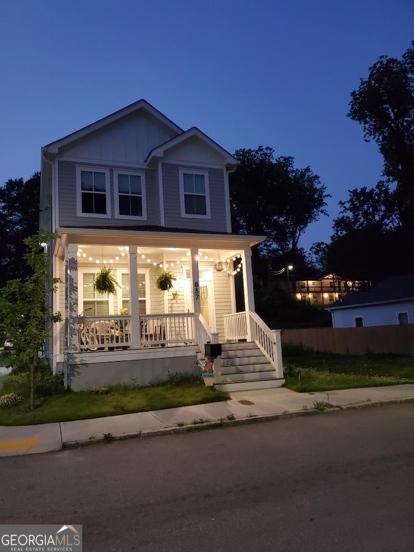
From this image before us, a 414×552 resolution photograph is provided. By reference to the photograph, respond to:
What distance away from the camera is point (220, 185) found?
15562 millimetres

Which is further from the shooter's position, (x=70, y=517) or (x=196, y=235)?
(x=196, y=235)

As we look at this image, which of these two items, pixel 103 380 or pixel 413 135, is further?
pixel 413 135

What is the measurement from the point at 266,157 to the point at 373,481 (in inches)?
1753

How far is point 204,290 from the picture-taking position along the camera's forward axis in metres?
15.3

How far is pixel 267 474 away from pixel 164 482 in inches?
47.5

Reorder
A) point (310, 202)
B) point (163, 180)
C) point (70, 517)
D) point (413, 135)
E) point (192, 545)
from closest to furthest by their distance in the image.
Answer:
point (192, 545) → point (70, 517) → point (163, 180) → point (413, 135) → point (310, 202)

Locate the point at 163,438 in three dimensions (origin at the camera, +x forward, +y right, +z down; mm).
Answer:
(7375, -708, 2672)

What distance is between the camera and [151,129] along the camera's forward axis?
15.7 m

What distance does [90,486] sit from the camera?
5055 millimetres

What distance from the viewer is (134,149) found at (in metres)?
15.2

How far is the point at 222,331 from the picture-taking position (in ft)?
49.5

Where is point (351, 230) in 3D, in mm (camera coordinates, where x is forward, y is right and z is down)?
(44406, 14325, -4487)

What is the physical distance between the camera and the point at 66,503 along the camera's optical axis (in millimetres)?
4559

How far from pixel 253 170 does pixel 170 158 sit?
105 feet

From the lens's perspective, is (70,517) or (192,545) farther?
(70,517)

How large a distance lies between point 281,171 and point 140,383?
123 ft

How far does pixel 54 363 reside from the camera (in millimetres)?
12727

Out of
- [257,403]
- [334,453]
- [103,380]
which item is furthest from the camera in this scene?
[103,380]

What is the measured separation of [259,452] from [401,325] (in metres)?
17.8

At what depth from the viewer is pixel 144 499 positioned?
459 centimetres

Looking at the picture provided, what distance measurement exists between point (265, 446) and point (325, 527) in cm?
284

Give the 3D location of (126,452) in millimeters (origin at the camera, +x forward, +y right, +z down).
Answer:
(6621, -1190, 2599)
